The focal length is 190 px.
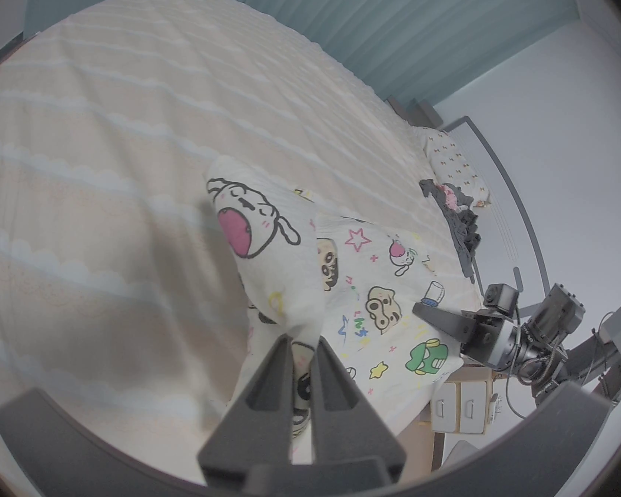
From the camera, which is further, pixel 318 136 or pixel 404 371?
pixel 318 136

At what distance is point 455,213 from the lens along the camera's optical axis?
32.87 inches

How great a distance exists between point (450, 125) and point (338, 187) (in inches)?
66.58

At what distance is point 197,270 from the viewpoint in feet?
0.45

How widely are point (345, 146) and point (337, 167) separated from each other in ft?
0.30

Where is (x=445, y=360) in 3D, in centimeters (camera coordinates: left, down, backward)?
(-14.8, 12.3, -16.9)

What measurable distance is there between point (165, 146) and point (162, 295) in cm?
14.2

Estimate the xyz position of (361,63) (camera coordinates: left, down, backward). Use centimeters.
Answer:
(-38.1, -129.3, -98.4)

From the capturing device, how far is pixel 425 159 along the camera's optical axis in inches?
38.70

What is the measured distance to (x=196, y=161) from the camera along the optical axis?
0.16 meters

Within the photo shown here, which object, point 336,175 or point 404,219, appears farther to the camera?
point 404,219

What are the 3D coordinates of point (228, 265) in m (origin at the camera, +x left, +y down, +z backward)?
(0.070, 0.015, -0.156)

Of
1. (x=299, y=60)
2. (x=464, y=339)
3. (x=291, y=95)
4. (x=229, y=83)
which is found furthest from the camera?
(x=299, y=60)

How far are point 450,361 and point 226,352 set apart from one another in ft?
0.75

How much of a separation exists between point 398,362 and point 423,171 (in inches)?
36.44

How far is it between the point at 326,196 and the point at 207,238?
179mm

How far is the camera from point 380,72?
105.9 cm

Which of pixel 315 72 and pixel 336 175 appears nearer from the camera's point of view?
pixel 336 175

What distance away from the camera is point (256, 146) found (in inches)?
8.55

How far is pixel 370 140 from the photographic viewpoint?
19.33 inches

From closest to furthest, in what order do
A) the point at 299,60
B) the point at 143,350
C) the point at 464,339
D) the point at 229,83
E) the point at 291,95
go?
the point at 143,350
the point at 464,339
the point at 229,83
the point at 291,95
the point at 299,60

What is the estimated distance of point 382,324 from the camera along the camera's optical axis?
0.17 meters

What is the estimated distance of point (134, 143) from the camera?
0.399 feet
